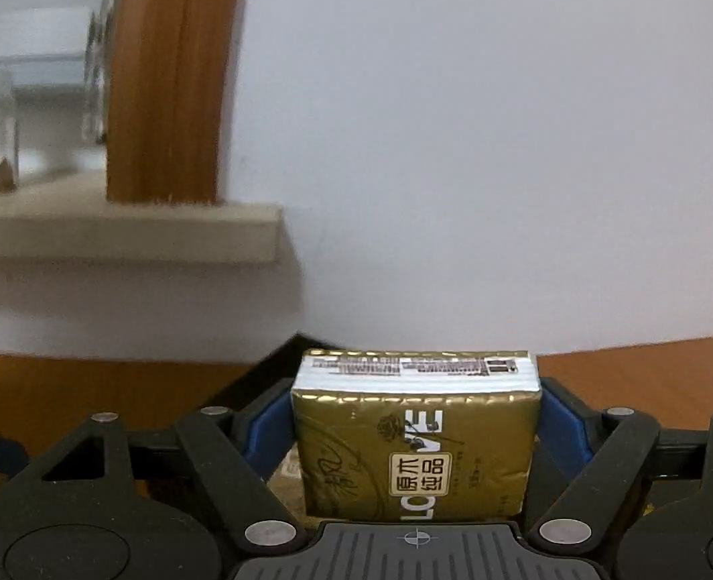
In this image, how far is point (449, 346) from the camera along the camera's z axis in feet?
1.249

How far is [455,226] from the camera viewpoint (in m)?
0.343

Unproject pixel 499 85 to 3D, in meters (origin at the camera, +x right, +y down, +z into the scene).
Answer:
(0.094, -0.138, 0.310)

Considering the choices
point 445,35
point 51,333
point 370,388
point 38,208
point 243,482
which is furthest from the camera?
point 51,333

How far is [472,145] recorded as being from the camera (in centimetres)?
32.3

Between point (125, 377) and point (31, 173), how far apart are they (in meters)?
0.184

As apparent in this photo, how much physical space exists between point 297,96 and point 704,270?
417 millimetres

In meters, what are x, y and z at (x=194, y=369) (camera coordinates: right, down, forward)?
(-0.113, 0.055, 0.335)

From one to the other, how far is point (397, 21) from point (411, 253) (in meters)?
0.155

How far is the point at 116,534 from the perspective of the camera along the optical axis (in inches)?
2.20

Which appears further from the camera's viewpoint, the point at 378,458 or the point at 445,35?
the point at 445,35

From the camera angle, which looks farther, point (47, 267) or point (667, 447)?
point (47, 267)

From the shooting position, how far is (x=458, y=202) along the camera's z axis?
0.337 m

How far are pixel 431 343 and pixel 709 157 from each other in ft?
1.016

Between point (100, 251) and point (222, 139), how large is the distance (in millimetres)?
99

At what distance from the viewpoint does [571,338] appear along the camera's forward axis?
1.331 feet

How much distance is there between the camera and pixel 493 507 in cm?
11.5

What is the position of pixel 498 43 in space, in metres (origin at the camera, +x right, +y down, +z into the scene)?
(0.092, -0.164, 0.297)

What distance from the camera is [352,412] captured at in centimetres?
10.8

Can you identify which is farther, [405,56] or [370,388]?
[405,56]

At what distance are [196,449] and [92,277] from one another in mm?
271

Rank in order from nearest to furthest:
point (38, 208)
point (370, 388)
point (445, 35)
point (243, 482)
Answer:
point (243, 482), point (370, 388), point (38, 208), point (445, 35)

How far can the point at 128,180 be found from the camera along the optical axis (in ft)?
0.909
